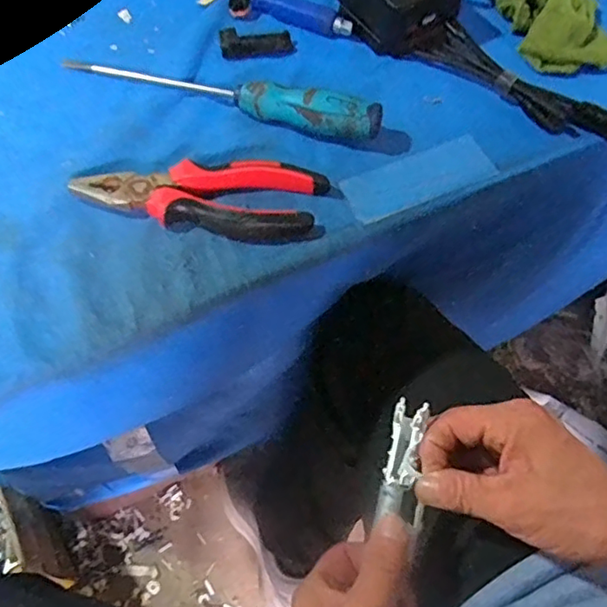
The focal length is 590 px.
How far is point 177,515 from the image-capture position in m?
0.905

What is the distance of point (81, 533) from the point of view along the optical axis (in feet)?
2.889

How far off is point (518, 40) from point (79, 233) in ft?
1.270

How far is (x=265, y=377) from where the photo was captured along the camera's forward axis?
620 mm

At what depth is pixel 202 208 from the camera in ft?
1.248

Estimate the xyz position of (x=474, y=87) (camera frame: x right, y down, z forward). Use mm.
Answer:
(134, -169, 463)

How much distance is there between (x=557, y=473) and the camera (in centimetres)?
30.3

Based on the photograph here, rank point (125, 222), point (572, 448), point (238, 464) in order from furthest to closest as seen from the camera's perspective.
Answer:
point (238, 464) → point (125, 222) → point (572, 448)

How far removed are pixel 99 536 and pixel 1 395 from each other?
0.634 m

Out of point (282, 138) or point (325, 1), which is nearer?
point (282, 138)

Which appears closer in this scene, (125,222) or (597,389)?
(125,222)

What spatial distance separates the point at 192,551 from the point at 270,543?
0.163 metres

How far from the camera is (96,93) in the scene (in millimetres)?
451

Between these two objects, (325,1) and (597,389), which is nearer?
(325,1)

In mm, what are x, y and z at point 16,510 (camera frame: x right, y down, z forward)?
(-352, 253, 725)

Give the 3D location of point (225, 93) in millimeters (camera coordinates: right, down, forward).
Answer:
(-59, -158, 444)

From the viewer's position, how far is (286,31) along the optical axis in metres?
0.488

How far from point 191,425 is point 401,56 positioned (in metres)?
0.415

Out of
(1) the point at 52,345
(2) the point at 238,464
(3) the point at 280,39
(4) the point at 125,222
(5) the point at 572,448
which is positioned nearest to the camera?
(5) the point at 572,448

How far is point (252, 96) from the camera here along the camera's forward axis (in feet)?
1.396

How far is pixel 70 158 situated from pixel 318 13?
238 millimetres

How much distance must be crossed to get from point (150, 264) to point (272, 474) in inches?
19.27

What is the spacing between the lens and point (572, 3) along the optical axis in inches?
19.28
